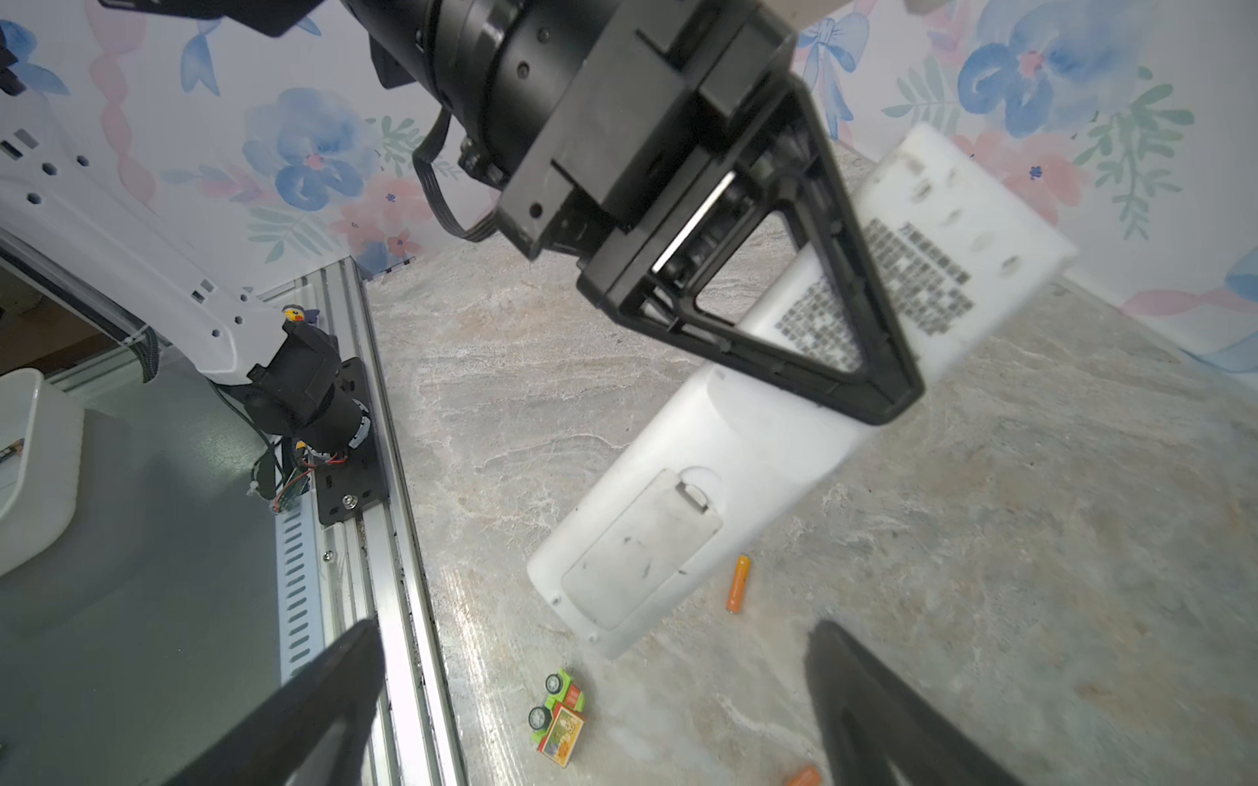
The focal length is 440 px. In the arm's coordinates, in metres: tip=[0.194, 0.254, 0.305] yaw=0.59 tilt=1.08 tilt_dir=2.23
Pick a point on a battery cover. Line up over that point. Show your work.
Battery cover: pixel (640, 545)
Where the gripper would land: (642, 697)
Offset right in the picture ≈ 0.011 m
Offset up in the picture ≈ 0.032 m
Picture right, in the arm's axes = (cos(yaw), sin(yaw)) = (cos(0.59), sin(0.59)) = (0.831, 0.556)
Picture up, in the arm's axes = (-sin(yaw), cos(yaw)) = (-0.556, 0.831)
Move = offset right · picture right + offset up · picture up = 0.011 · (0.831, 0.556) + 0.032 · (-0.556, 0.831) = (-0.009, 0.033) m
Goal = tip + move = (0.194, 0.254) + (-0.009, 0.033) = (0.185, 0.287) m
Length of the move = √((-0.009)² + 0.033²) = 0.034 m
Lined up to begin with (within 0.02 m)? 0.034 ≥ 0.02, so no
